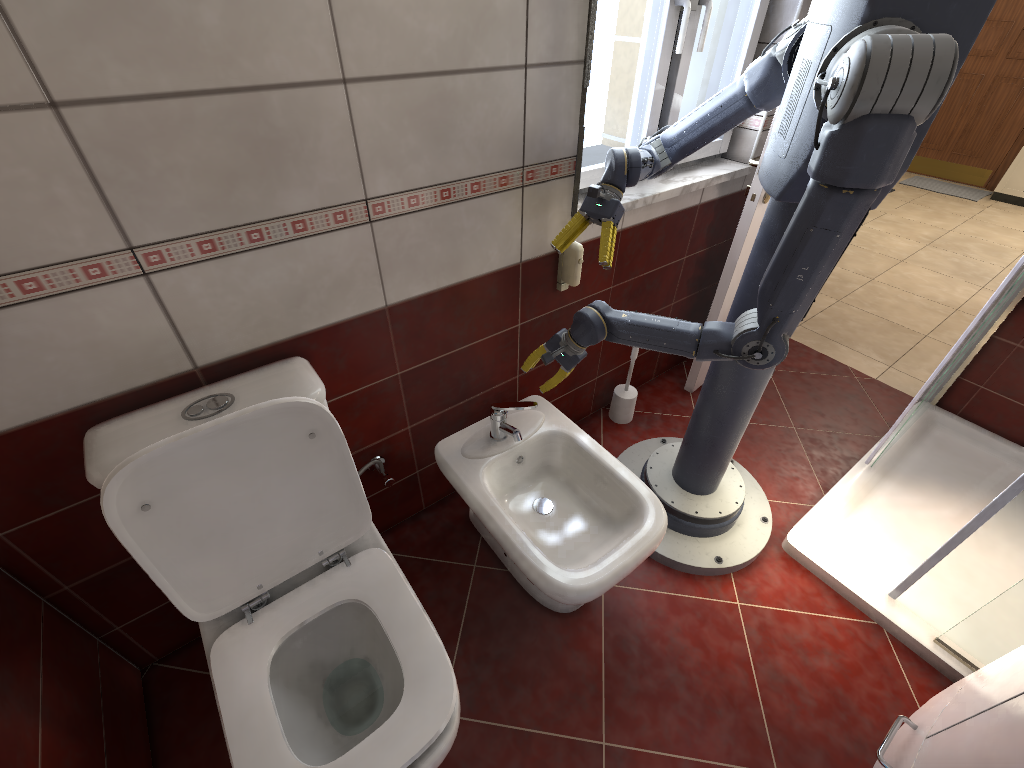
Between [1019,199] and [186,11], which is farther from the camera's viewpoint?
[1019,199]

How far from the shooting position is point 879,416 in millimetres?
1979

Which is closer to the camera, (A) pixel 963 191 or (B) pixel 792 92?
(B) pixel 792 92

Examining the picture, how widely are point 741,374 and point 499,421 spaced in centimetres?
63.3

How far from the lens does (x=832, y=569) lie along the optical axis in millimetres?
1396

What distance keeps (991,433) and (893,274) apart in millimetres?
1564

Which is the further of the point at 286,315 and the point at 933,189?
the point at 933,189

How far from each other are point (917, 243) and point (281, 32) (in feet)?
13.967

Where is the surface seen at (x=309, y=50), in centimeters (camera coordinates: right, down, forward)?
(-32.5, -53.6, 74.7)

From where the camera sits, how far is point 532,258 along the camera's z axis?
128.8 cm

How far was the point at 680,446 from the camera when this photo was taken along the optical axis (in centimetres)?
149.5

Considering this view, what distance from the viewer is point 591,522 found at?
1.271 m

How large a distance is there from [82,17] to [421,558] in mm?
1363

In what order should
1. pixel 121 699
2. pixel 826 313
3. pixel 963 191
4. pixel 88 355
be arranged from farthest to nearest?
pixel 963 191, pixel 826 313, pixel 121 699, pixel 88 355

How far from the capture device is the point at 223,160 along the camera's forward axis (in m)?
0.755

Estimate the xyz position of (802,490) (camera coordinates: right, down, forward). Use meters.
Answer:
(1.049, 0.384, 1.679)

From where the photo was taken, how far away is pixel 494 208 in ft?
3.685

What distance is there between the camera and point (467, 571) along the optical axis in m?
1.431

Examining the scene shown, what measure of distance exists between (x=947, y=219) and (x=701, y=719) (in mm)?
4535

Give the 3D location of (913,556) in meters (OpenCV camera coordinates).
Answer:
(1.260, 0.541, 1.460)

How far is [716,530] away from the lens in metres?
1.457

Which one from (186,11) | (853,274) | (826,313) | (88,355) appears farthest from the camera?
(853,274)

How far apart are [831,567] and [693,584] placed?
41.7 cm
